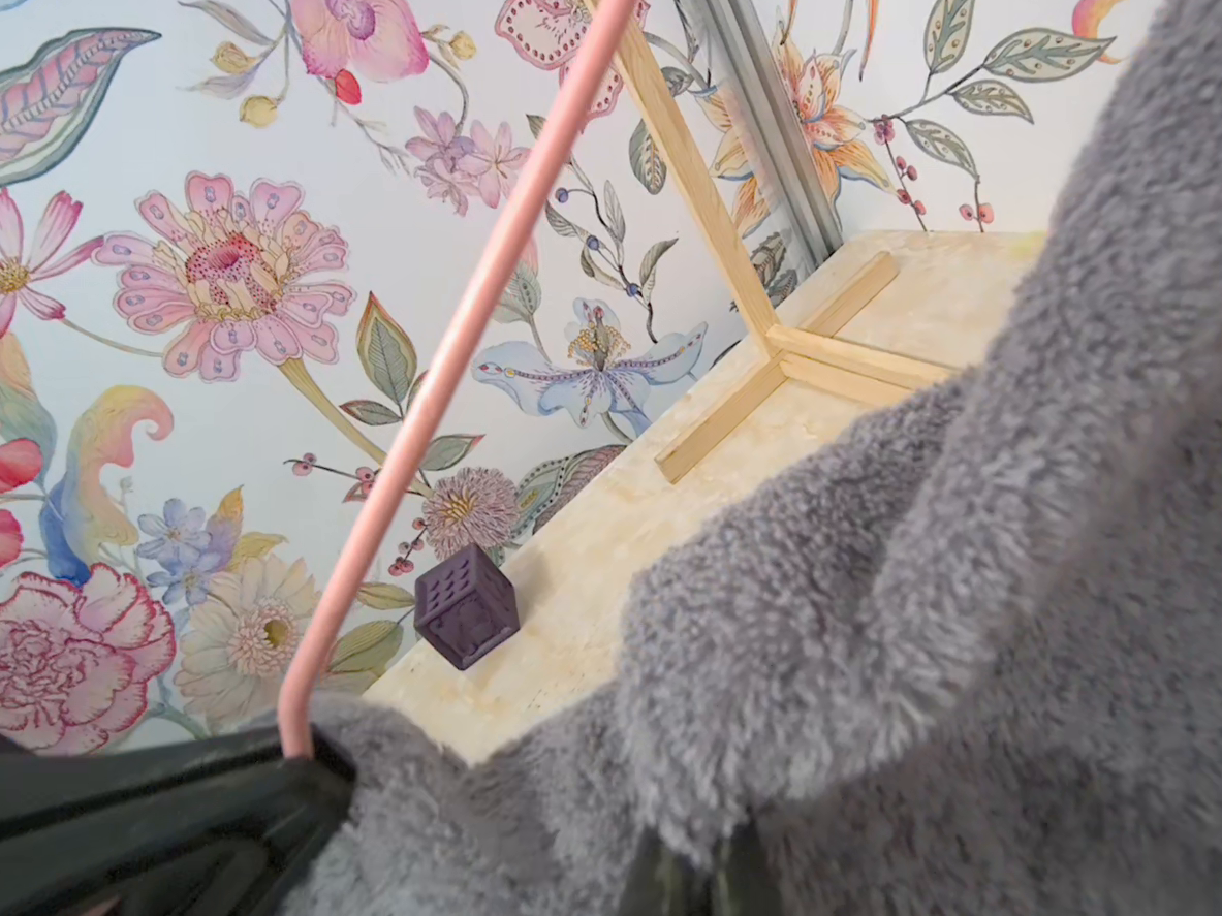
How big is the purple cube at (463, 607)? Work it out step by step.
Real span ≈ 7.5 cm
Edge pixels: (434, 566), (493, 648)
Span in pixels = √((493 − 434)² + (648 − 566)²) = 101 px
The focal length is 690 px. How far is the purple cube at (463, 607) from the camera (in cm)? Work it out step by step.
Depth = focal length × real span ÷ span in pixels = 690 × 7.5 ÷ 101 = 51.2 cm
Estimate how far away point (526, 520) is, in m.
0.68
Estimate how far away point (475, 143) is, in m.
0.57
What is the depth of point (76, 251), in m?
0.46
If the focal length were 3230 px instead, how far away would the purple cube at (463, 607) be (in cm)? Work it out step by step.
Depth = focal length × real span ÷ span in pixels = 3230 × 7.5 ÷ 101 = 239.9 cm
